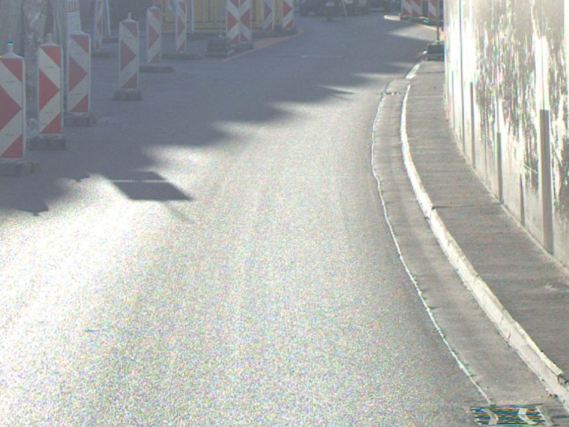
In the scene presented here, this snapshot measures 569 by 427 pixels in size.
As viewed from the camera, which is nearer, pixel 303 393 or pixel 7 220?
pixel 303 393

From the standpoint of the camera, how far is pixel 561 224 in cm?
1759

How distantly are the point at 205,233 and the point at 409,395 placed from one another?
324 inches

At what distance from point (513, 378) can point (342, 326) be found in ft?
7.37

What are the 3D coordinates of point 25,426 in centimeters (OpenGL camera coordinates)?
(-108, -88, -1064)

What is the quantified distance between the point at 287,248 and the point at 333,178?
6.59 m

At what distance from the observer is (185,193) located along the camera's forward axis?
77.0ft

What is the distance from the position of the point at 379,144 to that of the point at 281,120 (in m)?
4.21

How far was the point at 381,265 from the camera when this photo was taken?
57.7ft

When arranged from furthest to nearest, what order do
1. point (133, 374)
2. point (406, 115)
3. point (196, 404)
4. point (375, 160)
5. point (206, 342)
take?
1. point (406, 115)
2. point (375, 160)
3. point (206, 342)
4. point (133, 374)
5. point (196, 404)

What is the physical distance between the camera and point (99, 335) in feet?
45.4

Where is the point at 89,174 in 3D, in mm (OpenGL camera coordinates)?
(-1967, 391, -25903)

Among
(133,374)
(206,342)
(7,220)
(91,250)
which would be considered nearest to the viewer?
(133,374)

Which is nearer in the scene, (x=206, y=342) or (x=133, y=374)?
(x=133, y=374)

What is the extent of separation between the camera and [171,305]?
50.0ft

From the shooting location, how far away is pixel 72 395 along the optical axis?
11612 mm

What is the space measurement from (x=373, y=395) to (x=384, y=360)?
1.19 metres

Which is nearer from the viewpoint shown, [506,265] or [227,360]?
[227,360]

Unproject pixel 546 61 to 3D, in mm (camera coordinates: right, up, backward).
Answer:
(1844, 1062, -18176)

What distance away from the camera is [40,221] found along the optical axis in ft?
68.3

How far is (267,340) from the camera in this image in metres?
13.7

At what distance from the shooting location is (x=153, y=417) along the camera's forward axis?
10994mm

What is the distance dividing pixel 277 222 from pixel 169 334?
714cm
